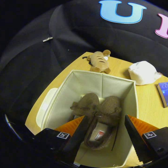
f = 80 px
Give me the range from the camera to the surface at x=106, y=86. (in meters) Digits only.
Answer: 0.234
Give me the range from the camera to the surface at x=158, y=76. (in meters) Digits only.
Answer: 0.241
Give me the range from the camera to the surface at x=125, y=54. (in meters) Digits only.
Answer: 0.499
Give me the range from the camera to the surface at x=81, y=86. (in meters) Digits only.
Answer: 0.282
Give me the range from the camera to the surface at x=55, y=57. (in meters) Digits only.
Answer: 0.743
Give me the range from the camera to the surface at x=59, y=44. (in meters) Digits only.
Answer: 0.663
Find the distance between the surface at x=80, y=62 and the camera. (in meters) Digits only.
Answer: 0.537
